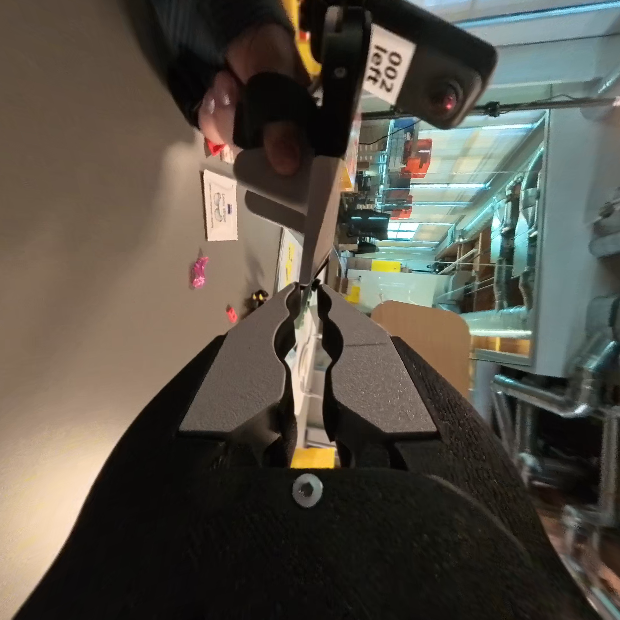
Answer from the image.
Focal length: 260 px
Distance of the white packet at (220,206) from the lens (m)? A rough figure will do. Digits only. 0.2
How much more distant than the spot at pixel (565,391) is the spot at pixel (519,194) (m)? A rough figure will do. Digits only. 1.3
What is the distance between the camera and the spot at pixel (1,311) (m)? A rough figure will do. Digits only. 0.1
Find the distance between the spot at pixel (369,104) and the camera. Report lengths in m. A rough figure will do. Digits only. 3.1
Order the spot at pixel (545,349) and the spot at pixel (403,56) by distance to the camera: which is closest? spot at pixel (403,56)
